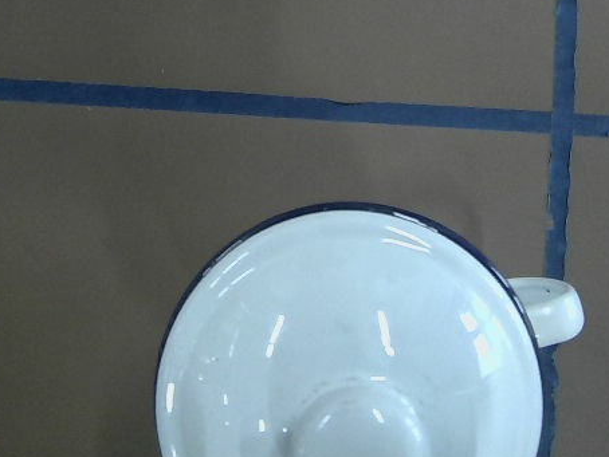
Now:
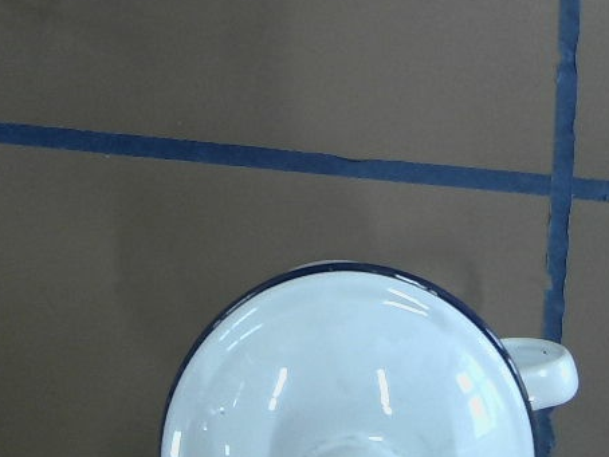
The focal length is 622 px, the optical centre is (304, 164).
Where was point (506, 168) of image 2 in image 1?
[504, 106]
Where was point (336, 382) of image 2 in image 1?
[336, 326]
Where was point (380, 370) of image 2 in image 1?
[380, 310]
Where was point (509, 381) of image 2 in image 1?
[515, 318]
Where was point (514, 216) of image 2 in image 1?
[513, 155]
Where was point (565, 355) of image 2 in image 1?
[569, 292]
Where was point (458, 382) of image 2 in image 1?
[462, 321]
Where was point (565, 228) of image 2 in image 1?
[566, 166]
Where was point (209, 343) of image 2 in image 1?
[203, 292]
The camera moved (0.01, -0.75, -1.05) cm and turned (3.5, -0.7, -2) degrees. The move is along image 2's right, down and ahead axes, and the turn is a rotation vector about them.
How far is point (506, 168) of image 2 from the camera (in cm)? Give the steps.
Same point in image 1: (504, 106)
Lens distortion: small
Without the rotation = (504, 106) rotated by (-3.5, 0.7, 2) degrees = (513, 151)
Disparity in y = 151 - 168 = -17 px
Pixels from centre = 151 - 164 = -13 px
Depth = (focal length · move down - pixels from centre · move ahead) / disparity = (622 · (-0.75) - (-13) · (-1.05)) / (-17) = (-466.5 - 13.65) / (-17) = -480.15 / (-17) = 28.2 cm
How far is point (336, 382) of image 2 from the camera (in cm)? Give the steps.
Same point in image 1: (336, 326)
Lens distortion: small
Without the rotation = (336, 326) rotated by (-3.5, 0.7, 2) degrees = (338, 369)
Disparity in y = 369 - 382 = -13 px
Pixels from centre = 369 - 164 = 205 px
Depth = (focal length · move down - pixels from centre · move ahead) / disparity = (622 · (-0.75) - 205 · (-1.05)) / (-13) = (-466.5 - (-215.25)) / (-13) = -251.25 / (-13) = 19.3 cm
